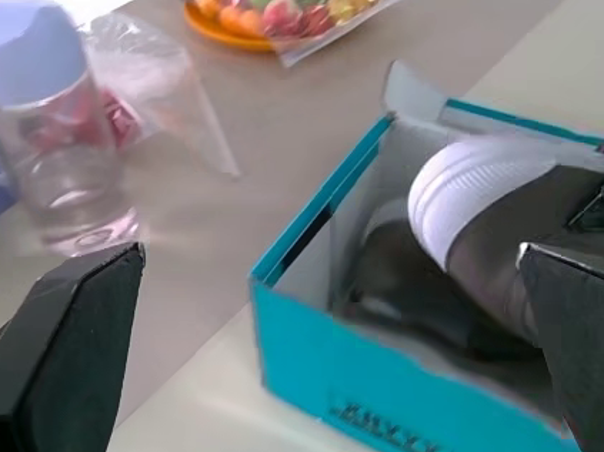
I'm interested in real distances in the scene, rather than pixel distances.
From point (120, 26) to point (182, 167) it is 118 mm.
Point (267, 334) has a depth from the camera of 227 mm.
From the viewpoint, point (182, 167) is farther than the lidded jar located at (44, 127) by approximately 126 mm.
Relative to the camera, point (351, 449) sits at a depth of 244 mm.
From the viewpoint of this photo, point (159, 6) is 531 mm away.
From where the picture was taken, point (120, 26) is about 404 mm away.
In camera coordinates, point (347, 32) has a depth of 461 mm.
